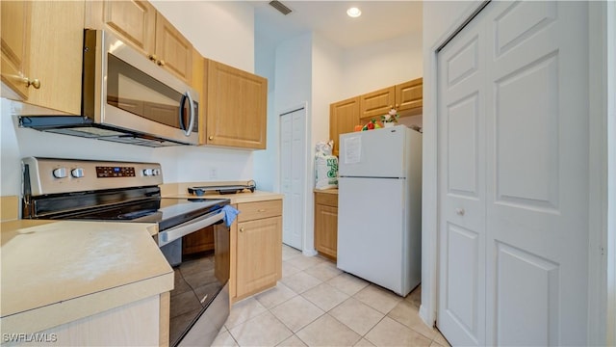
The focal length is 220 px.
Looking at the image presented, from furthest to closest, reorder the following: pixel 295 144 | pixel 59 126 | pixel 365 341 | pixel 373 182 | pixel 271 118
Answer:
1. pixel 271 118
2. pixel 295 144
3. pixel 373 182
4. pixel 365 341
5. pixel 59 126

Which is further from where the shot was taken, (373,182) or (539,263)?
(373,182)

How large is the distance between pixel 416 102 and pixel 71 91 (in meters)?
2.61

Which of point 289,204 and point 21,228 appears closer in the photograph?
point 21,228

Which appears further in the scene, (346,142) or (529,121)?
(346,142)

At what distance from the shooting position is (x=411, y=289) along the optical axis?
1982 millimetres

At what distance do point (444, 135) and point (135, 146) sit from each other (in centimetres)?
209

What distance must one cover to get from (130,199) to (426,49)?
2.25m

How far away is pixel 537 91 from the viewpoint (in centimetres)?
87

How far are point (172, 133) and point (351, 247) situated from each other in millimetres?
1847

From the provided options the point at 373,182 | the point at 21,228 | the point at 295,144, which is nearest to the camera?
the point at 21,228

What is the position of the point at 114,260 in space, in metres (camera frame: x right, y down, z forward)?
(-0.47, 0.21, 0.53)

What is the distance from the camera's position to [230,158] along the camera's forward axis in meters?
2.20

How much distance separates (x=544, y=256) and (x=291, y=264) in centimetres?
216

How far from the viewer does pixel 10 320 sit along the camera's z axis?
337 mm

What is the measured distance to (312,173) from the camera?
2.83m

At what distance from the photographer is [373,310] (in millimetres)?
1720

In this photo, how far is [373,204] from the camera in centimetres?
207

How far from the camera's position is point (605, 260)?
0.63 meters

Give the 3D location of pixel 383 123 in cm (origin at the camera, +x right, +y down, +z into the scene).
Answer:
(77, -51, 226)

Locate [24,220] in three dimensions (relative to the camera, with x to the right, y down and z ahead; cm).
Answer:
(-118, 19, 92)

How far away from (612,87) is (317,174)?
91.4 inches

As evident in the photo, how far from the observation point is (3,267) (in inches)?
18.8
